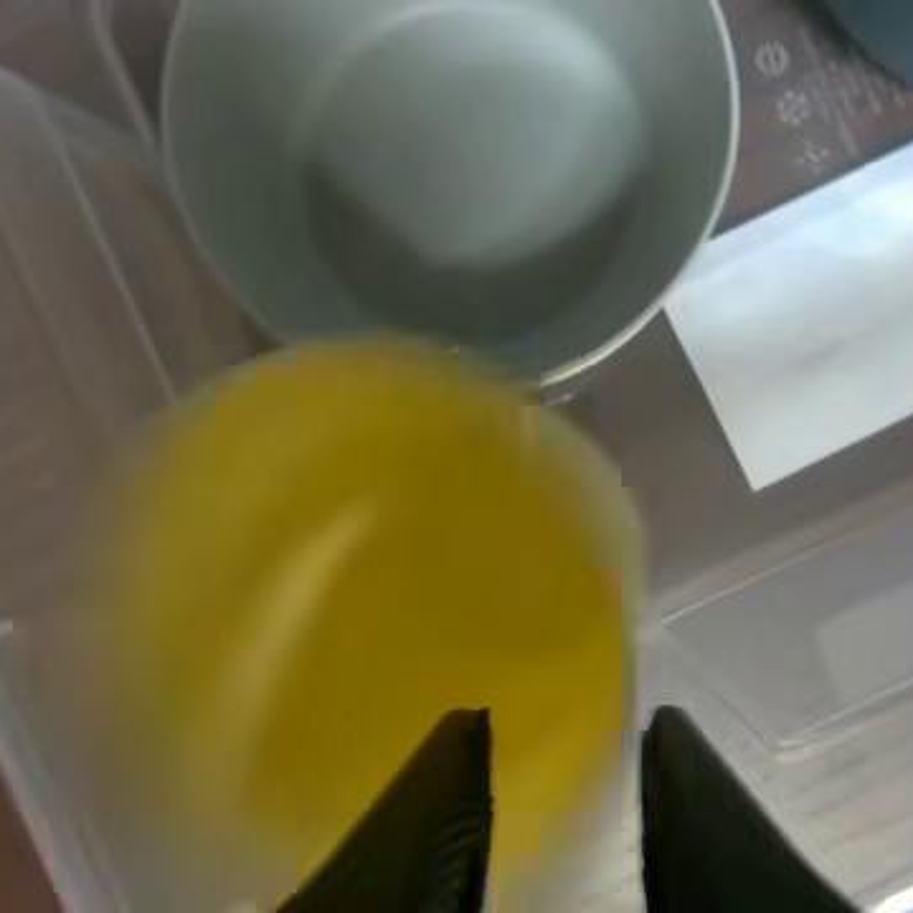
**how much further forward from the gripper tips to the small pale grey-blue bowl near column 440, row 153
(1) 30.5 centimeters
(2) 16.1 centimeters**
(2) 16.1 centimeters

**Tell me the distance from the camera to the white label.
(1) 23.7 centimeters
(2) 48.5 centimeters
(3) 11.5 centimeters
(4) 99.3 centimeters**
(1) 23.7 centimeters

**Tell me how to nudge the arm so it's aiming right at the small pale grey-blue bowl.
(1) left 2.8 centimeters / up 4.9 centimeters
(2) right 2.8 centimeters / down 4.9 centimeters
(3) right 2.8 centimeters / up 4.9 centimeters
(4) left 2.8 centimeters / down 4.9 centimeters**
(1) left 2.8 centimeters / up 4.9 centimeters

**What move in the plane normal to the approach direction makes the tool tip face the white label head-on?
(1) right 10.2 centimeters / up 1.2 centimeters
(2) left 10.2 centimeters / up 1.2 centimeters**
(1) right 10.2 centimeters / up 1.2 centimeters

